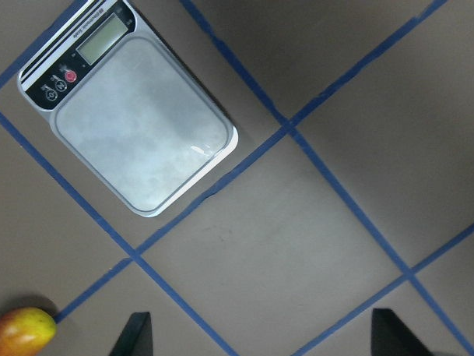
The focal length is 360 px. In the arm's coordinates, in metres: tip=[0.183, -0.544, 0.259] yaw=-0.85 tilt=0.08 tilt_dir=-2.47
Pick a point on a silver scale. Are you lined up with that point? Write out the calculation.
Silver scale: at (112, 89)
Where the gripper would land: (243, 193)
Gap right in the picture ≈ -0.130 m
Gap up in the picture ≈ 0.117 m
Picture right, in the arm's axes = (cos(yaw), sin(yaw)) = (cos(-0.85), sin(-0.85)) = (0.660, -0.751)
Picture up, in the arm's axes = (-sin(yaw), cos(yaw)) = (0.751, 0.660)
Move = gap right × picture right + gap up × picture up = -0.130 × (0.660, -0.751) + 0.117 × (0.751, 0.660) = (0.002, 0.175) m
Goal = tip + move = (0.183, -0.544) + (0.002, 0.175) = (0.185, -0.369) m
Length of the move = √(0.002² + 0.175²) = 0.175 m
Lined up (within 0.02 m)? 0.175 ≥ 0.02, so no
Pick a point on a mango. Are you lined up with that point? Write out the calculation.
Mango: at (19, 335)
Where the gripper would land: (243, 193)
Gap right in the picture ≈ -0.260 m
Gap up in the picture ≈ -0.149 m
Picture right, in the arm's axes = (cos(yaw), sin(yaw)) = (cos(-0.85), sin(-0.85)) = (0.660, -0.751)
Picture up, in the arm's axes = (-sin(yaw), cos(yaw)) = (0.751, 0.660)
Move = gap right × picture right + gap up × picture up = -0.260 × (0.660, -0.751) + (-0.149) × (0.751, 0.660) = (-0.283, 0.097) m
Goal = tip + move = (0.183, -0.544) + (-0.283, 0.097) = (-0.100, -0.447) m
Length of the move = √((-0.283)² + 0.097²) = 0.299 m
Lined up (within 0.02 m)? 0.299 ≥ 0.02, so no
